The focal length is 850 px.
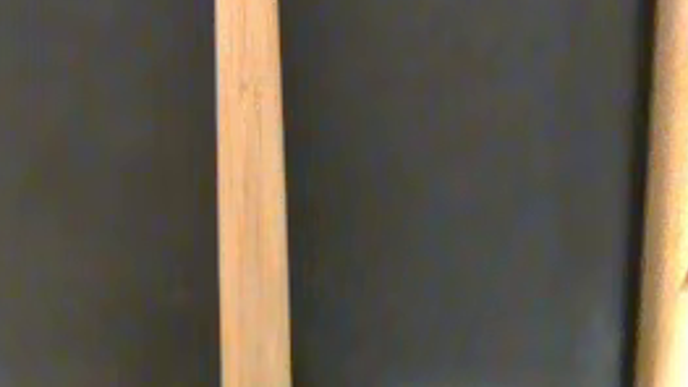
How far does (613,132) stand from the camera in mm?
90

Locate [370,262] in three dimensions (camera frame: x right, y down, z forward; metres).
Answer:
(0.002, 0.007, 0.091)

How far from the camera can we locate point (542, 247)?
0.300 ft

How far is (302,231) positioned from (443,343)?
20mm

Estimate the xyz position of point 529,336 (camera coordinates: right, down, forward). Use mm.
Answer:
(20, 15, 93)

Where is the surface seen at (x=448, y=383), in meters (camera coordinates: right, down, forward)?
(0.011, 0.021, 0.093)

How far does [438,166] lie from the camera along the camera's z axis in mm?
90

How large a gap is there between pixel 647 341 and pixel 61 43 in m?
0.07

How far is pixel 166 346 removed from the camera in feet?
0.30

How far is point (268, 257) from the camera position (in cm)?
8.9

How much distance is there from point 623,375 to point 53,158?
0.214ft

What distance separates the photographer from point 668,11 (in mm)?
89

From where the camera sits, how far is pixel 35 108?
0.09m

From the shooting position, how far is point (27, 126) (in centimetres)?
8.7

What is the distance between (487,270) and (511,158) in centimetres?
1.2

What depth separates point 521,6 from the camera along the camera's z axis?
0.289ft

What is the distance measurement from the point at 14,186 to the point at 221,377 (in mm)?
30

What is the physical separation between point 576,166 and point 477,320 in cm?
1.9
